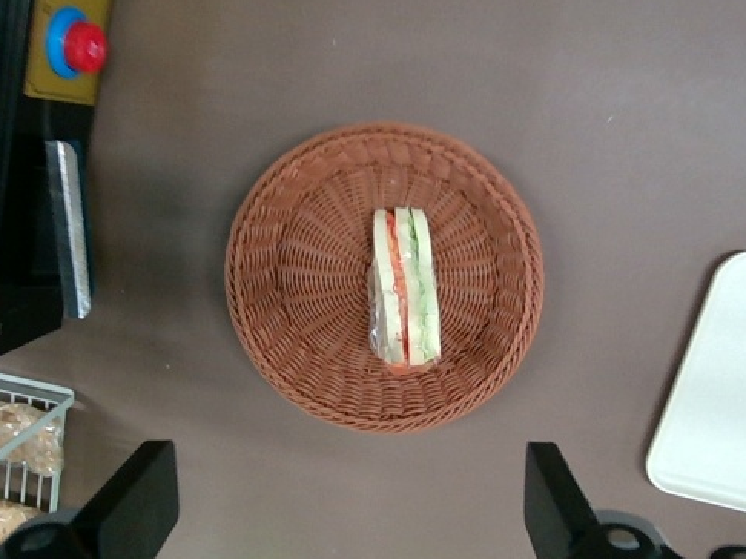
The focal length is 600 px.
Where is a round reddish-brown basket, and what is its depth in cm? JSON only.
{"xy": [298, 291], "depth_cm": 59.8}
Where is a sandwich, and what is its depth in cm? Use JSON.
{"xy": [402, 284], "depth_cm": 51.0}
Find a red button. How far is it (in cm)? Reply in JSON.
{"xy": [75, 36], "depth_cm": 49.2}
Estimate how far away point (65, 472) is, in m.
0.674
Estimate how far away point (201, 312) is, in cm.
62.3
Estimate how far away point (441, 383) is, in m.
0.587
